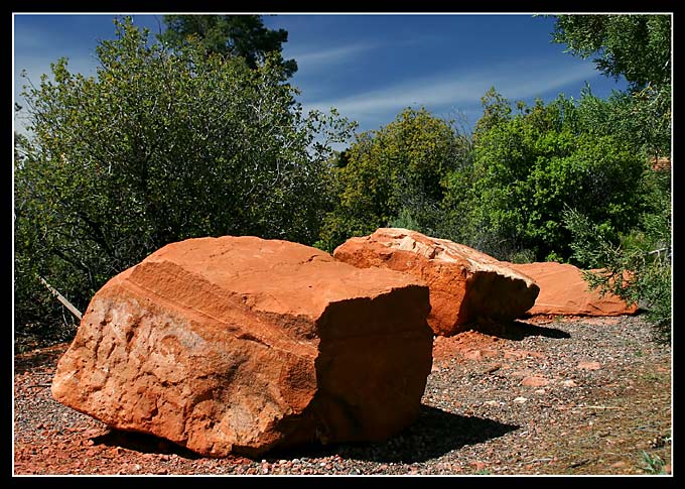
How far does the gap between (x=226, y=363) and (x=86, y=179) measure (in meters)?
6.20

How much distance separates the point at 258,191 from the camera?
1202cm

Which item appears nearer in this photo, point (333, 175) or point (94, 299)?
point (94, 299)

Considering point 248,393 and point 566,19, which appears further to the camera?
point 566,19

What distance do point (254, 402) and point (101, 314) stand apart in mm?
1466

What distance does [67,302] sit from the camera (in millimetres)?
9977

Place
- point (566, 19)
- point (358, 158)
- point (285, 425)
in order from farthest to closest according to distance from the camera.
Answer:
point (358, 158), point (566, 19), point (285, 425)

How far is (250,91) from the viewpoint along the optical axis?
13.0m

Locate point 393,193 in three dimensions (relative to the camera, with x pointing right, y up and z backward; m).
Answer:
(1.51, 1.53, -21.83)

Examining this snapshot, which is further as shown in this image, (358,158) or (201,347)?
(358,158)

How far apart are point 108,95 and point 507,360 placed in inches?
257

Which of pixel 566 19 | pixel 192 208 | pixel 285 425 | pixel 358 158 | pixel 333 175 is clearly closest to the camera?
pixel 285 425

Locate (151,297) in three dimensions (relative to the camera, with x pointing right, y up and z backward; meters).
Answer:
(-1.40, -0.39, -5.36)

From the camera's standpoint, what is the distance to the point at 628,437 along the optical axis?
5332mm

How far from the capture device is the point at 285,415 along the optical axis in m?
4.93

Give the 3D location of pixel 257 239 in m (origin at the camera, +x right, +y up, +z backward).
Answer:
(-0.72, 0.04, -6.20)

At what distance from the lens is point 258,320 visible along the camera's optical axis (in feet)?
16.4

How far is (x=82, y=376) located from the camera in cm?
557

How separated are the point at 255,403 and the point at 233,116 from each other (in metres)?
7.65

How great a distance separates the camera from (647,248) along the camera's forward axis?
672 centimetres

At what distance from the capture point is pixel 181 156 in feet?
35.9

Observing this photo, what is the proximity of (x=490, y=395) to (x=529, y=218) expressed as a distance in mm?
10397

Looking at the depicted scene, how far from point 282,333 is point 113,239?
706cm
